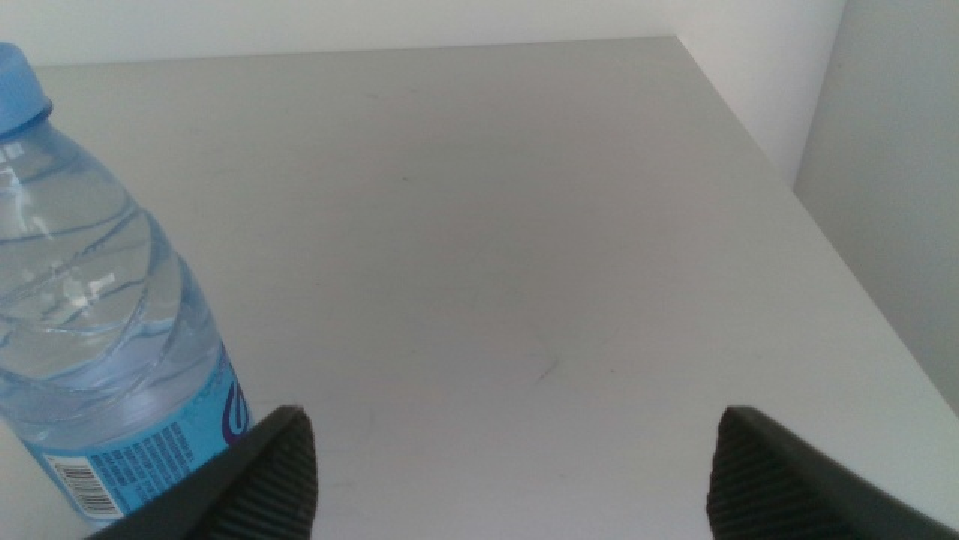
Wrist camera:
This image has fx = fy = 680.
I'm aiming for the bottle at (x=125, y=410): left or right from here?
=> Left
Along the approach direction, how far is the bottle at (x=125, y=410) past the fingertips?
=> Roughly 2.4 inches
